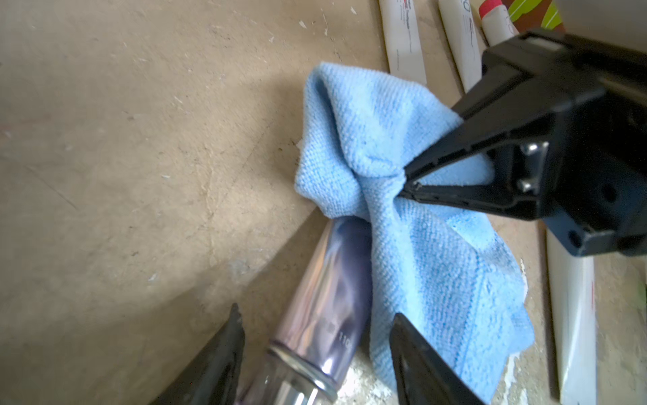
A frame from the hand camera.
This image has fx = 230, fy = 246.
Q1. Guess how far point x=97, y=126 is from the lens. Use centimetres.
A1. 10.8 centimetres

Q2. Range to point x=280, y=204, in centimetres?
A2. 13.3 centimetres

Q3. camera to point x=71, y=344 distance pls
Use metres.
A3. 0.084 metres

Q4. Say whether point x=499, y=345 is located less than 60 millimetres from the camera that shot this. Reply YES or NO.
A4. NO

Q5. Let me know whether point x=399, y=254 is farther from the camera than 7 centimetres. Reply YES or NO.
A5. YES

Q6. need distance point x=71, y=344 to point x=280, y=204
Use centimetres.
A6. 9.7 centimetres

